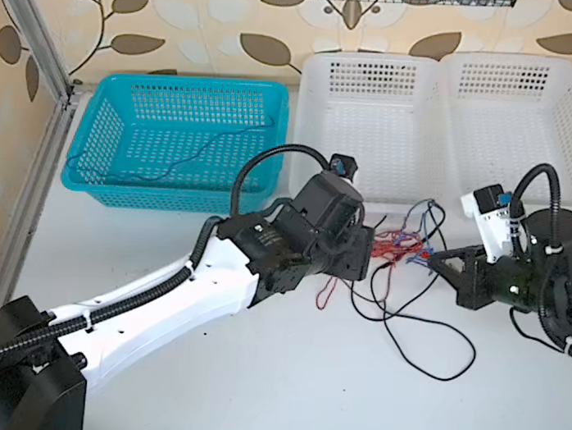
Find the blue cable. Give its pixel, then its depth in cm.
(216, 141), 114.3 cm
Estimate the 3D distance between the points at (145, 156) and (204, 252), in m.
0.62
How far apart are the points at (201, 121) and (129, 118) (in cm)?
13.5
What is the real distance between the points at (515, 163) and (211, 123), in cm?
57.1
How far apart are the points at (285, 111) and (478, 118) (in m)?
0.39
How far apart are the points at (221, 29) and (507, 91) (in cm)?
56.4
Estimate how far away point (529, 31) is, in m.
1.15
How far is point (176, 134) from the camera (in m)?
1.15
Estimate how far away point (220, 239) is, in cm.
57.2
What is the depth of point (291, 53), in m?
1.20
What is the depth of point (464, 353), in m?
0.88
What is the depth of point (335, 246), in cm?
65.6
